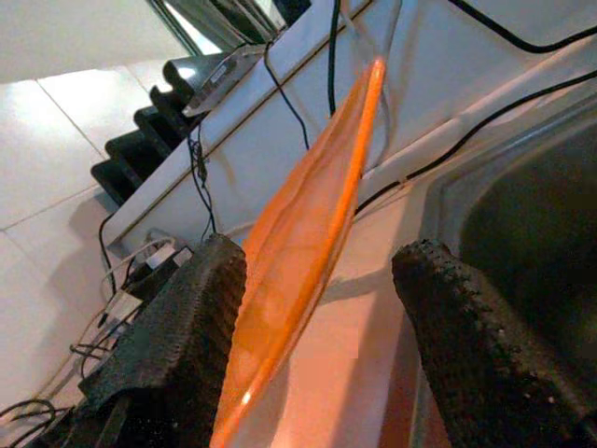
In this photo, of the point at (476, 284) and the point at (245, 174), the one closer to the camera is the point at (476, 284).
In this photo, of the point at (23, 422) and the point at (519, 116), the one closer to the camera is the point at (519, 116).
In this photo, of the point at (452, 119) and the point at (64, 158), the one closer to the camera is the point at (452, 119).
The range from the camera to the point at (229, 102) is 50.5 cm.
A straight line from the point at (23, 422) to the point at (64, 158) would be 50.7 cm long.
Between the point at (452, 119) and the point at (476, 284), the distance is 40.2 cm.
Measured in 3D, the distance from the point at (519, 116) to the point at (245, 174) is 35.8 cm.
